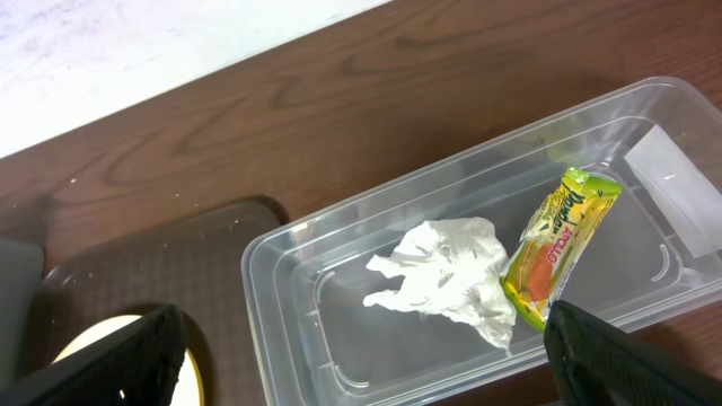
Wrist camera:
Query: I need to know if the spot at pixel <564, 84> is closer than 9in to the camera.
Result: No.
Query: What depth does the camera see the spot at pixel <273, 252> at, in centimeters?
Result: 26.9cm.
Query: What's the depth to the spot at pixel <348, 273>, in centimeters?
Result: 33.7cm.
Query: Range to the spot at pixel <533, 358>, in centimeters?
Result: 26.4cm.
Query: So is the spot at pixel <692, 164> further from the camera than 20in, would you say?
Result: No.
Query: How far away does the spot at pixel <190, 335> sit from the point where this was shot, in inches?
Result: 13.8in.
